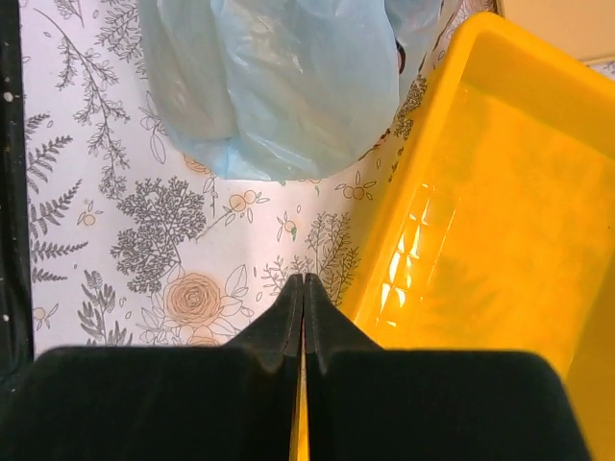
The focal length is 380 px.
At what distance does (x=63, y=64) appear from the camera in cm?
24.8

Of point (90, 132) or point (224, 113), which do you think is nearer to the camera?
point (224, 113)

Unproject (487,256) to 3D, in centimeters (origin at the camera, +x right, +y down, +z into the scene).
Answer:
(14.9, 1.8, 31.1)

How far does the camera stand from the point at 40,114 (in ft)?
0.814

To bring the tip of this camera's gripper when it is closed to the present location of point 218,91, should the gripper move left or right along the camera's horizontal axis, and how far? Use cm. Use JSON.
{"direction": "left", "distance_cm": 4.7}

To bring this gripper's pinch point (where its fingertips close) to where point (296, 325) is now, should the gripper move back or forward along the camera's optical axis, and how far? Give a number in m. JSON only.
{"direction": "back", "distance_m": 0.055}

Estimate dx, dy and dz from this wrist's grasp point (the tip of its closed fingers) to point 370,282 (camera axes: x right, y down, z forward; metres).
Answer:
(0.040, 0.010, 0.082)

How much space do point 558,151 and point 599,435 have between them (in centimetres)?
22.9

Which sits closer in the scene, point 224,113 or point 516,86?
point 224,113

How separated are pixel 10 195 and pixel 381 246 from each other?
0.249 metres

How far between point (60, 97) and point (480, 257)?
0.334 metres

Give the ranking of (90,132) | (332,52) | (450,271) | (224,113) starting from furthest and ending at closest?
(450,271)
(90,132)
(224,113)
(332,52)

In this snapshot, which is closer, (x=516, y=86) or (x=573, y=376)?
(x=516, y=86)

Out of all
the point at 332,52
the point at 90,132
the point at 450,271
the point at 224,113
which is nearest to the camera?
the point at 332,52

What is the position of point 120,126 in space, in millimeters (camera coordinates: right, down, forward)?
(-129, -75, 257)

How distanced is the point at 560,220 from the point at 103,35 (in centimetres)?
38.2

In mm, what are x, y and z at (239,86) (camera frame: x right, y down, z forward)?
(-36, -78, 199)

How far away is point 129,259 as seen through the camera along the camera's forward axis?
0.868 ft

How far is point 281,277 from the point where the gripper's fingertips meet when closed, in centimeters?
13.7

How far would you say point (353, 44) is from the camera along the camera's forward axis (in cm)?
17.1

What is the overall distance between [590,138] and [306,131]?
0.830ft

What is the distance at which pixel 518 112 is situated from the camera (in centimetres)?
30.6

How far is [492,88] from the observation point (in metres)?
0.291

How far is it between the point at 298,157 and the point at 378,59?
7.5 cm

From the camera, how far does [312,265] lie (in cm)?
28.8

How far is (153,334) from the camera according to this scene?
0.890 feet

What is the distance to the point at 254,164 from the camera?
258 millimetres
